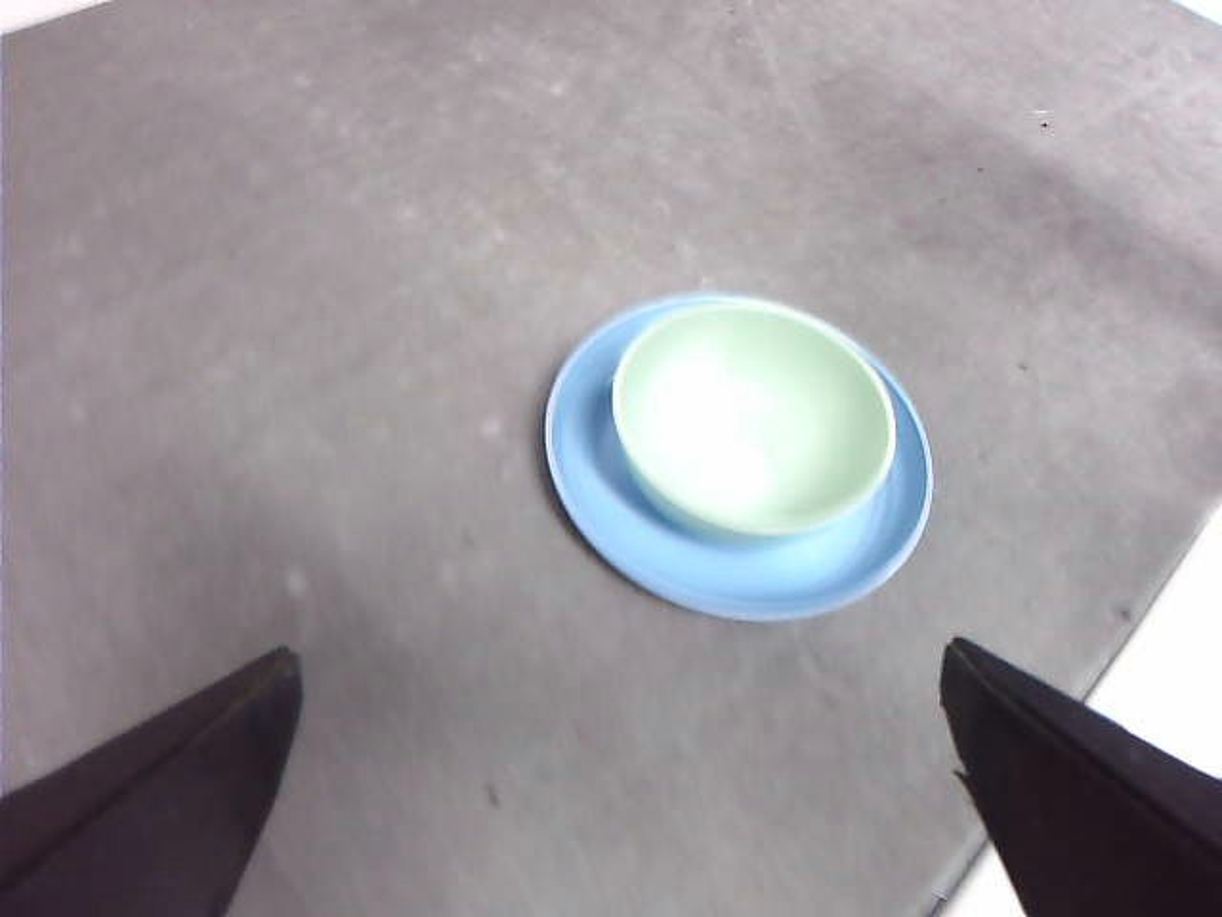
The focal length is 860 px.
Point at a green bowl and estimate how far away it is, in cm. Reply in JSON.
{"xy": [753, 415], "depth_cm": 48.8}
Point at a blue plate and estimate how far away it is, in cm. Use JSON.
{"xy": [816, 572], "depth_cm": 42.8}
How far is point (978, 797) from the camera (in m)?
0.112
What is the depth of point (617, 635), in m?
0.404
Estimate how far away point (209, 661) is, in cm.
37.9
